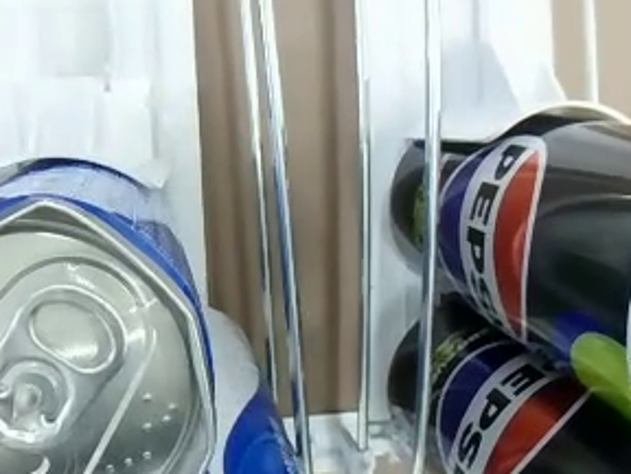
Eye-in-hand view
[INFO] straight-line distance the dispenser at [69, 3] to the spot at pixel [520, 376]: 6.4 inches
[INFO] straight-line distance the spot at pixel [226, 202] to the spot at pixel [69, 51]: 2.6 inches
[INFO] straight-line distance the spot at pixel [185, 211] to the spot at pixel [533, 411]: 4.6 inches
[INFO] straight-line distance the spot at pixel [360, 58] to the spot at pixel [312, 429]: 4.7 inches
